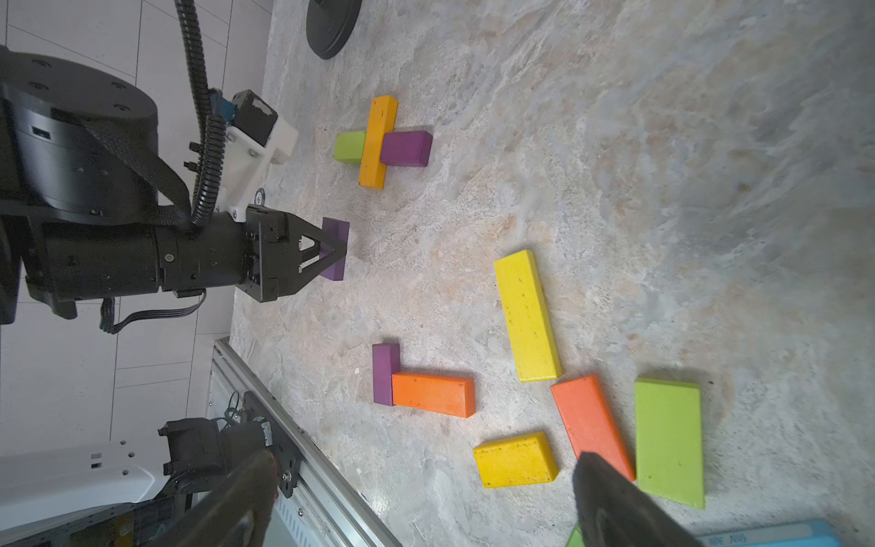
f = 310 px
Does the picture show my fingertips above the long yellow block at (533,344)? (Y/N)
N
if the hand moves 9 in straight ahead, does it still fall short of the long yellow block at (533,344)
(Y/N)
N
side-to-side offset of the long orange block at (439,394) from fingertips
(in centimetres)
right by 1.2 cm
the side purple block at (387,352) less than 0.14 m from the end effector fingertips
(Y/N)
N
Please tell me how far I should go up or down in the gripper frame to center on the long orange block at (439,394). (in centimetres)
down by 11.8 cm
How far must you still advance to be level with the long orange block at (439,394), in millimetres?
150 mm
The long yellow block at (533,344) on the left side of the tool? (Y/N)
N
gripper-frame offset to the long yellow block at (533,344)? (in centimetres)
right by 8.0 cm, down by 4.8 cm, forward by 12.5 cm
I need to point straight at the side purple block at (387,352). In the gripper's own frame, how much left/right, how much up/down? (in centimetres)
left by 4.2 cm, down by 11.4 cm
